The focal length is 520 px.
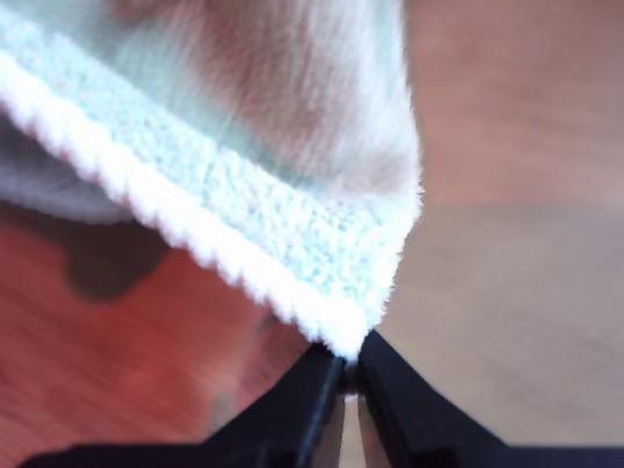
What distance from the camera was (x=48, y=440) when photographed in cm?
19.3

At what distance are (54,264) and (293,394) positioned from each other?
0.465ft

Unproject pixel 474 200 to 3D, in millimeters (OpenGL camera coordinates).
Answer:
(63, 13, -201)

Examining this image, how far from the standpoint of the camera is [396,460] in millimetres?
82

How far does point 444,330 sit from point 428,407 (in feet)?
0.368

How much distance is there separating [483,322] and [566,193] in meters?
0.060

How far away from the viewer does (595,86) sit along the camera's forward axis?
20.5cm

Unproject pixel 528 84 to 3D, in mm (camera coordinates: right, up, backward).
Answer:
(86, 60, -205)

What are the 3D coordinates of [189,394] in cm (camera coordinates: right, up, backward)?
(-4.4, -5.8, -19.4)

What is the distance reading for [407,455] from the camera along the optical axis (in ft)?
0.248

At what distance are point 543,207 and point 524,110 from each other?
0.128ft

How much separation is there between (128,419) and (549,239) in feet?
0.556

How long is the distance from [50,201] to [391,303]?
0.133m

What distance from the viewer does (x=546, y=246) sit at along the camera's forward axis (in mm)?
199

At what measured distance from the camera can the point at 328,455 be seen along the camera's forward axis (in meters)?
0.101

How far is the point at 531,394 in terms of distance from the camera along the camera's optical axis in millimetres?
193

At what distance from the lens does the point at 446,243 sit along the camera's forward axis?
0.199 metres

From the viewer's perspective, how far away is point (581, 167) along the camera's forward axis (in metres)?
0.201
